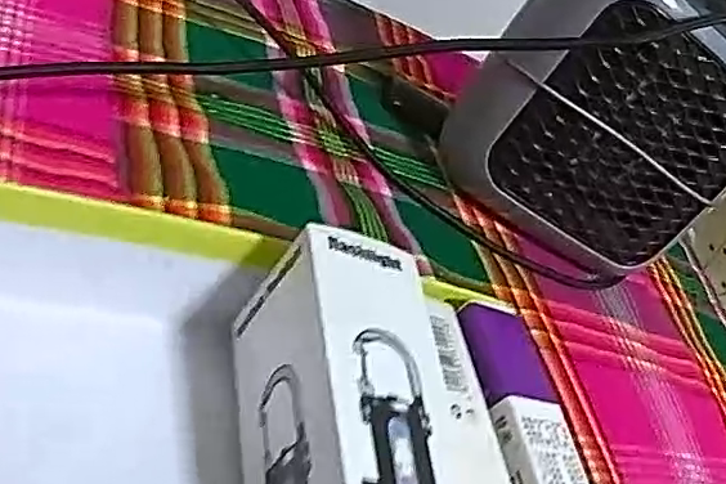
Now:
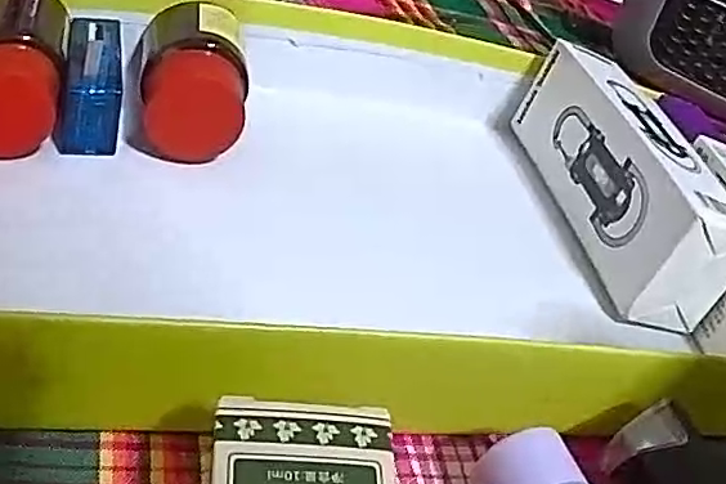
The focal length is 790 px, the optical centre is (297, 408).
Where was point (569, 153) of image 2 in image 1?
[270, 447]
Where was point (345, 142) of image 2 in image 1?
out of view
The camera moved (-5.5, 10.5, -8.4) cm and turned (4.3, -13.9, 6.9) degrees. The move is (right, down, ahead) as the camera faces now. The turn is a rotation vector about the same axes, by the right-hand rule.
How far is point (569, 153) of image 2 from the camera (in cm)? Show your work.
Same point in image 1: (270, 447)
Lens distortion: too large to triangulate
Depth ≈ 24.5 cm
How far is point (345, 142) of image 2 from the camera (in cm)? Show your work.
Same point in image 1: out of view, so can't triangulate
Depth ≈ 24.5 cm
